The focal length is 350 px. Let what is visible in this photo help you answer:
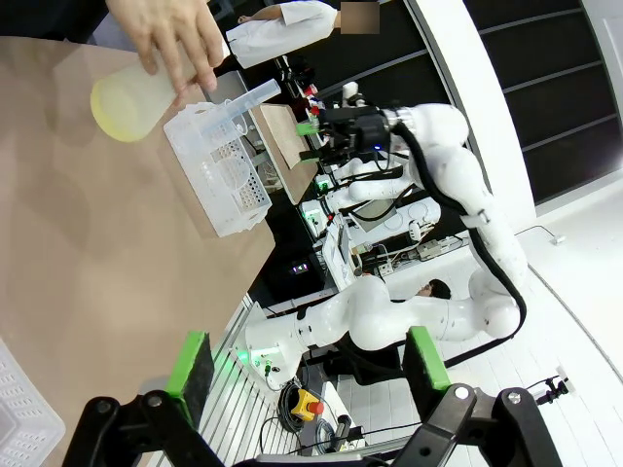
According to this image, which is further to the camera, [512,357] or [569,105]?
[569,105]

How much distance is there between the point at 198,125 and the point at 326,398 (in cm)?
97.6

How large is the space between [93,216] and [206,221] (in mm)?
305

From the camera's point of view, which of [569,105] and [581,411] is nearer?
[581,411]

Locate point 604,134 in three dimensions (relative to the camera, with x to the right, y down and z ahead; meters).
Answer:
(4.721, -1.686, 4.019)

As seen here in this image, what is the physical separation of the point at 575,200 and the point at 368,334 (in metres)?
5.410

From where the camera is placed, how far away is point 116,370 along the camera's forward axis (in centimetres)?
36.1

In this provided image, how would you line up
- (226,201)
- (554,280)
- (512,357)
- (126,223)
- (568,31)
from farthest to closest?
(568,31), (554,280), (512,357), (226,201), (126,223)

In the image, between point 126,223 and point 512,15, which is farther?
point 512,15

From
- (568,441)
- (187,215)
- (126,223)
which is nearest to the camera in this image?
(126,223)

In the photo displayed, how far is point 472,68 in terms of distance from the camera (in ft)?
13.177

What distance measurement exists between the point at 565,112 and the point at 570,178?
3.454 ft

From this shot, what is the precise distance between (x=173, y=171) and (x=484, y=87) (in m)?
4.750

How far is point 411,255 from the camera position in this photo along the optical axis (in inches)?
206.82

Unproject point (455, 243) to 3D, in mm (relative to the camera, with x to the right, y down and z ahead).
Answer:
(2139, 57, 4880)

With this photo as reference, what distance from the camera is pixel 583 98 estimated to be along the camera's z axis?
3.907 metres

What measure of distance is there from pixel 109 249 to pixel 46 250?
0.350ft

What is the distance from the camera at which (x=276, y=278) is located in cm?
299.6

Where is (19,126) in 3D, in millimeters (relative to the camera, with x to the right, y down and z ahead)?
(-363, -142, 316)

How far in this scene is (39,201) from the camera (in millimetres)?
330

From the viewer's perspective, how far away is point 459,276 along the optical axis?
168.78 inches

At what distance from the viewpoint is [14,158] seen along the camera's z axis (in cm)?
30.2

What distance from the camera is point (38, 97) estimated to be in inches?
13.89
